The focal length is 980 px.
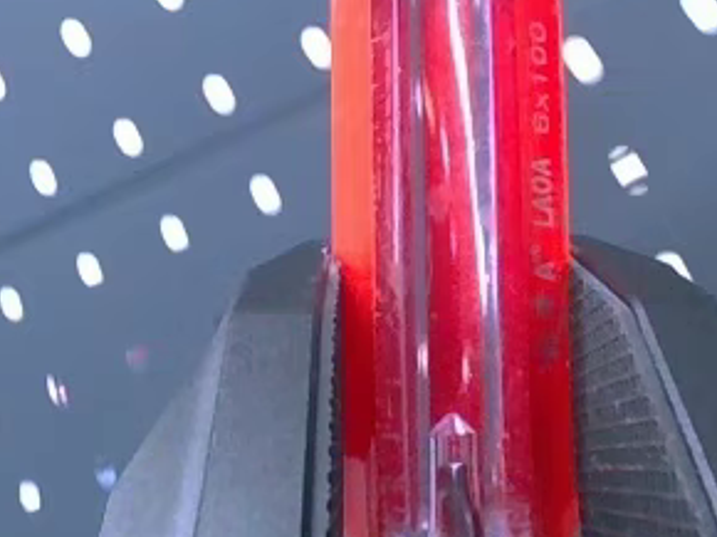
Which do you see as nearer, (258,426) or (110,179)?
(258,426)

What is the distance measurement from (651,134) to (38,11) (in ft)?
0.43

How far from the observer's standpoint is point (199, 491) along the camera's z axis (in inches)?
2.57

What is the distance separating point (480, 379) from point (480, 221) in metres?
0.01

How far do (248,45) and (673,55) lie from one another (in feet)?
0.27

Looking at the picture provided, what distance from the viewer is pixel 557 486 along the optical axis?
9.1 centimetres

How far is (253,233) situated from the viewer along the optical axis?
211 millimetres

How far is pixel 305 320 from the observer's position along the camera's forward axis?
0.263 feet

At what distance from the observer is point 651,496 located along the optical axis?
7.0cm

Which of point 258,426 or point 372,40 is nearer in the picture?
point 258,426

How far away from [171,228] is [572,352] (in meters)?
0.14

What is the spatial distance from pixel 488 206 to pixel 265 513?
37 millimetres

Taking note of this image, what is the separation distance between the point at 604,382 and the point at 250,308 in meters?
0.03

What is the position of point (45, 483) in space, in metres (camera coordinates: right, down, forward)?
(-0.077, 0.053, 0.247)

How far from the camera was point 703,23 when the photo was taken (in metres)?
0.17

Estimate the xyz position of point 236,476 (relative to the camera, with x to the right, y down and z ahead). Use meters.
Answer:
(-0.008, 0.014, 0.066)

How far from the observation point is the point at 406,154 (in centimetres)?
9.0

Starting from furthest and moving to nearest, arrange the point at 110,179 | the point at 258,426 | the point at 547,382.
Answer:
the point at 110,179, the point at 547,382, the point at 258,426

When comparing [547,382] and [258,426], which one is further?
[547,382]

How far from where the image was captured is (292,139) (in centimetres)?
20.1

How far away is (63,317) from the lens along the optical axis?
231 mm

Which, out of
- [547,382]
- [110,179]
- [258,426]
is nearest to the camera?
[258,426]

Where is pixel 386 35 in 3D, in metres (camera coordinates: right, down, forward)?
(0.003, -0.022, 0.092)
